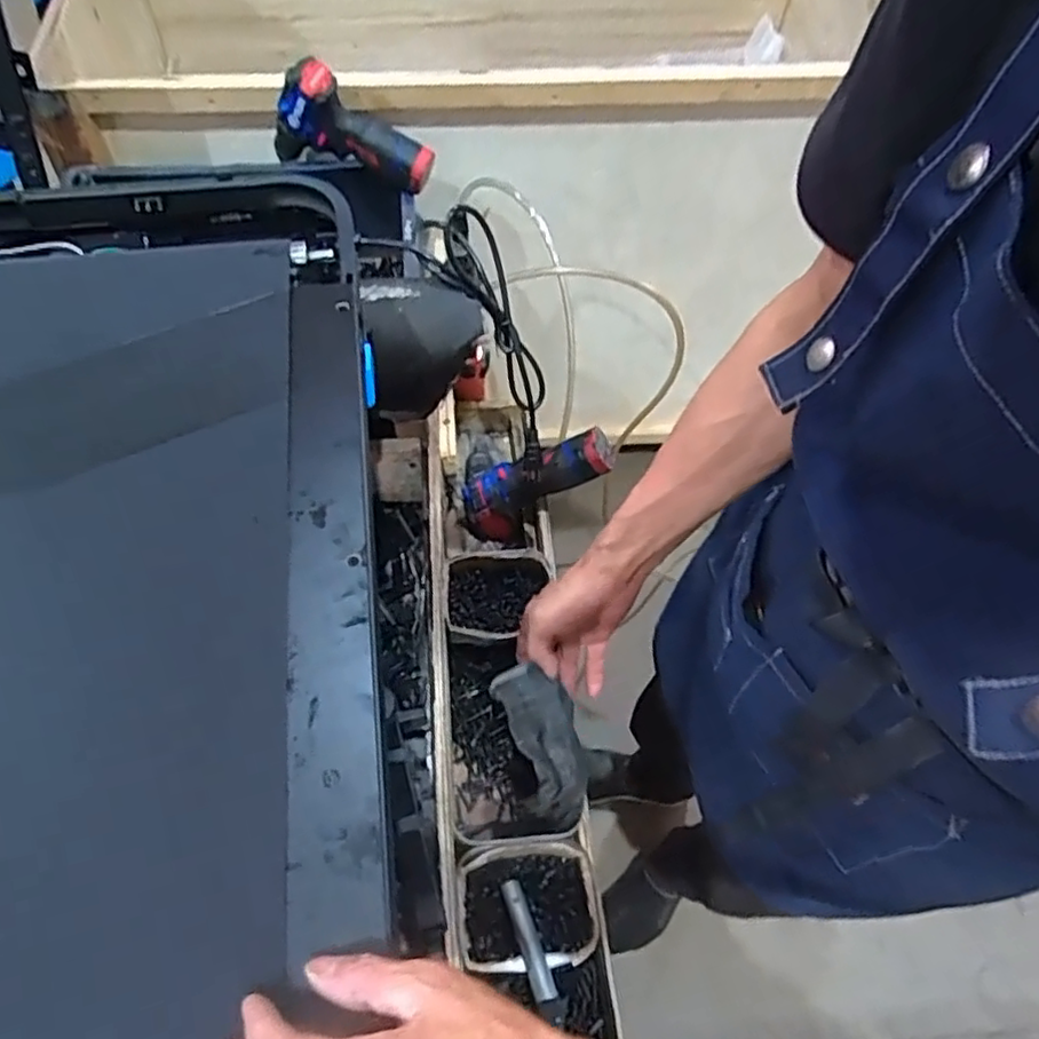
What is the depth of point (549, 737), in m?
0.611
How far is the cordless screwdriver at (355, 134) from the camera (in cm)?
97.5
